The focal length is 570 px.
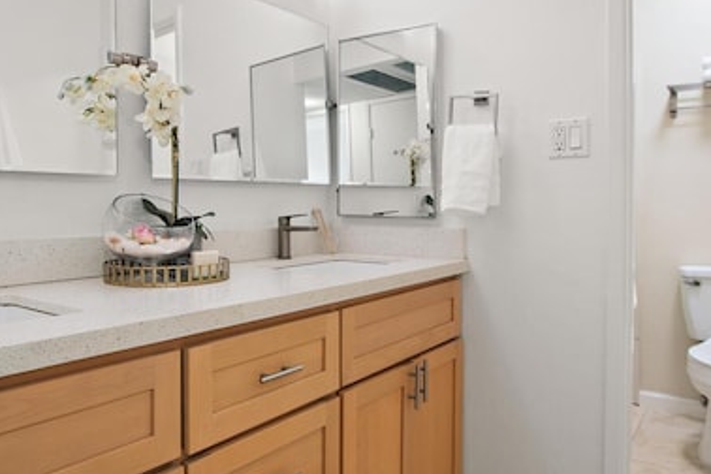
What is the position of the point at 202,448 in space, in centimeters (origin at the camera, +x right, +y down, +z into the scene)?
(-27, 37, 99)

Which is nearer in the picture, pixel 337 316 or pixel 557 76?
pixel 337 316

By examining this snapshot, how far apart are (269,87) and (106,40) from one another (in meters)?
0.64

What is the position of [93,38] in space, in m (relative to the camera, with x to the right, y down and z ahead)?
(-0.69, -0.52, 1.43)

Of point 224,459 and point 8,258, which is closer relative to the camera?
point 224,459

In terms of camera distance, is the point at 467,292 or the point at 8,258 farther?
the point at 467,292

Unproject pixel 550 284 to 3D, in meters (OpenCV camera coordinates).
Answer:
(0.59, 0.15, 1.78)

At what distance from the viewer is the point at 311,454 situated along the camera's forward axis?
125 centimetres

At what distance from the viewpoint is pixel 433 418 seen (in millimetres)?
1744

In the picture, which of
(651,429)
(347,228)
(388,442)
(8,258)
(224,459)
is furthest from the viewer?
(651,429)

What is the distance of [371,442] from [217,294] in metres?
0.59

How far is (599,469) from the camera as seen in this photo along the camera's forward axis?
1.72 meters

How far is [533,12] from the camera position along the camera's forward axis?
1787 mm

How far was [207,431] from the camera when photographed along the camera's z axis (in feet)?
3.26

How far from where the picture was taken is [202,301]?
1056mm

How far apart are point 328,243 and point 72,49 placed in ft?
3.61

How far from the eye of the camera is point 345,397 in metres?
1.35

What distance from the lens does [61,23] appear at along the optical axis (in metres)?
1.37

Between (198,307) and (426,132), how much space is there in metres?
1.24

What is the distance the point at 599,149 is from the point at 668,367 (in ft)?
5.94

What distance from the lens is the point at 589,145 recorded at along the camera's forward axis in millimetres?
1700

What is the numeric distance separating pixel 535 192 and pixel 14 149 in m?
1.45

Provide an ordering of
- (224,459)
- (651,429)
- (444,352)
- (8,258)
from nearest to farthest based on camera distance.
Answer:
(224,459)
(8,258)
(444,352)
(651,429)
